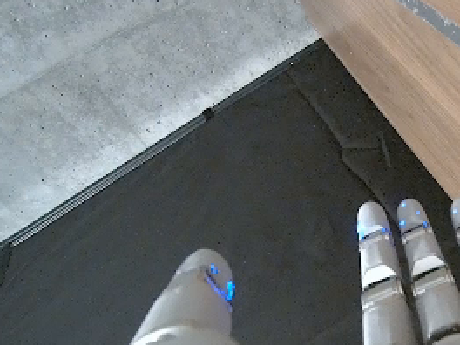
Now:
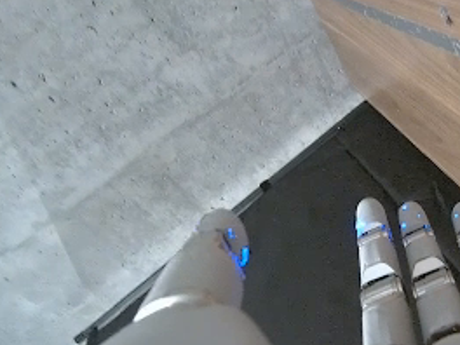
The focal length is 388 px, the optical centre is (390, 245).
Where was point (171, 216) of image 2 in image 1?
[100, 134]
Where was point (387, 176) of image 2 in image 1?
[336, 121]
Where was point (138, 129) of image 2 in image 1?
[62, 30]
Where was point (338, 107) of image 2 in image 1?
[292, 40]
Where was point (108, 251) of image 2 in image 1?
[25, 163]
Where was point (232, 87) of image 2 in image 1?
[175, 0]
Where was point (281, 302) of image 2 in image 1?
[217, 234]
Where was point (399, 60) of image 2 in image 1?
[354, 0]
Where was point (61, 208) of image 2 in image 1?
out of view
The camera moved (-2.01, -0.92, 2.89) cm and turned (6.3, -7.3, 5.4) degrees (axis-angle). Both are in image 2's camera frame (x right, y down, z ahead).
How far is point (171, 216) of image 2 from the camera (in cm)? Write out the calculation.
Match in image 1: (100, 134)
Lens distortion: small, but non-square pixels can throw off triangulation
Depth: about 101.5 cm
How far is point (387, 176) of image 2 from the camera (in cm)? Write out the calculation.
Match in image 1: (336, 121)
Lens distortion: small, but non-square pixels can throw off triangulation
Depth: about 82.0 cm
